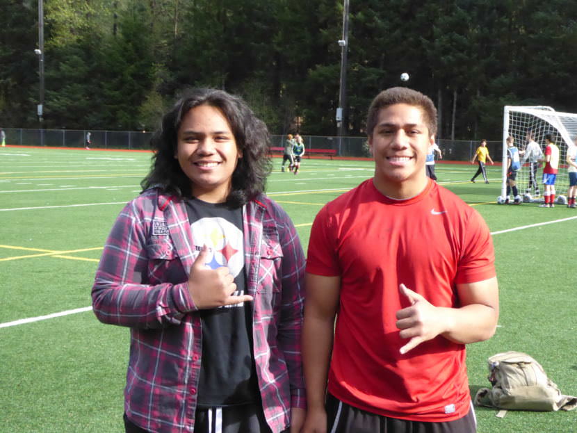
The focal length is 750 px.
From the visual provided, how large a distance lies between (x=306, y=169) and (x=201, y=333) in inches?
1272

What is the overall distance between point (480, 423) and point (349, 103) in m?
57.7

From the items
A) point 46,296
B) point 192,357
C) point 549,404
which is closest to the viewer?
point 192,357

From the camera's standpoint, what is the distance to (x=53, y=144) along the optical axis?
203ft

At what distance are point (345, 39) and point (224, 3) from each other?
75.2ft

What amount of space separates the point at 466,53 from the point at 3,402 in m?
55.0

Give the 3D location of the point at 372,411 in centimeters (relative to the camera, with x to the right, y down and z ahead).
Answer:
(28, 64, 248)

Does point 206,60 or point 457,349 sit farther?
point 206,60

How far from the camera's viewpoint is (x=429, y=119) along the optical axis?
264 cm

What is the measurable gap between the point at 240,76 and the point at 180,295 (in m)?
70.0

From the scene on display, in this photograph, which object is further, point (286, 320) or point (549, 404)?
point (549, 404)

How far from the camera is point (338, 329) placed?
2.62m

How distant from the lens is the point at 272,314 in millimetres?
2602

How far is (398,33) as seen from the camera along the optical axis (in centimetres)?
5822

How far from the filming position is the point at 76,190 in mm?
19484

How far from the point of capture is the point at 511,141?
62.9 feet

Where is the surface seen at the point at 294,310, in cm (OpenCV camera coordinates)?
(2, 34, 269)

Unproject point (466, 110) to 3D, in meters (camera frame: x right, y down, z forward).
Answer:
(14.38, -8.61, 60.69)

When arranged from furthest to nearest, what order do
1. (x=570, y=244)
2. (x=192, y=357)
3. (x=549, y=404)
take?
(x=570, y=244) → (x=549, y=404) → (x=192, y=357)

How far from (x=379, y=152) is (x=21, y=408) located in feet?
10.3

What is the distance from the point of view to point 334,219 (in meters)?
2.55

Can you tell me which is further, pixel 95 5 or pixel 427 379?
pixel 95 5

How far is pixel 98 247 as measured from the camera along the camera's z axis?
34.6ft
